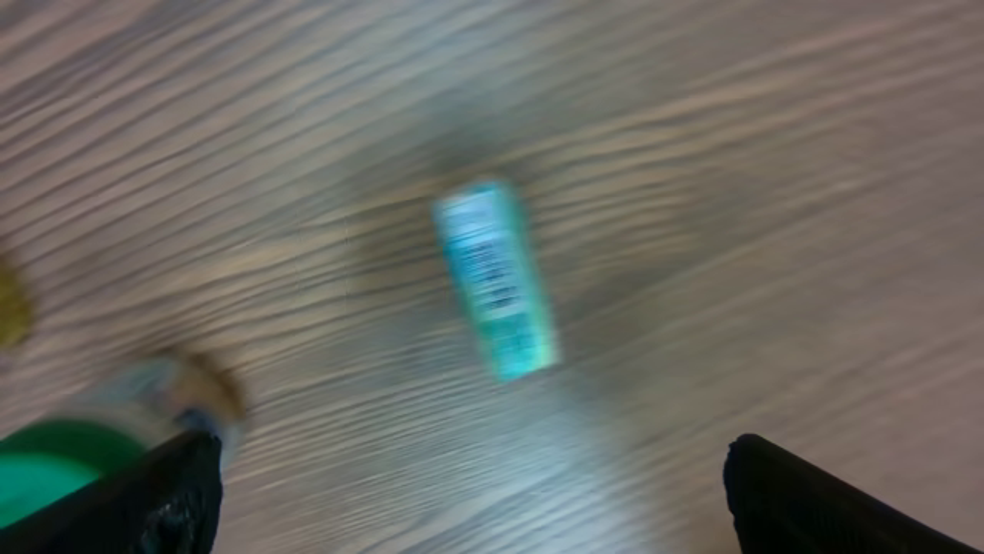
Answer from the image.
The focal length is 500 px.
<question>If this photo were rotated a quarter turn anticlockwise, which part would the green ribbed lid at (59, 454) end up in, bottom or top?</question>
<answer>bottom</answer>
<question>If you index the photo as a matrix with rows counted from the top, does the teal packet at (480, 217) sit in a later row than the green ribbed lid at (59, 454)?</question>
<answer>no</answer>
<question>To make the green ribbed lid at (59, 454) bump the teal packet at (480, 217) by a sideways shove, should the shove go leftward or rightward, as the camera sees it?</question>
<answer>rightward</answer>
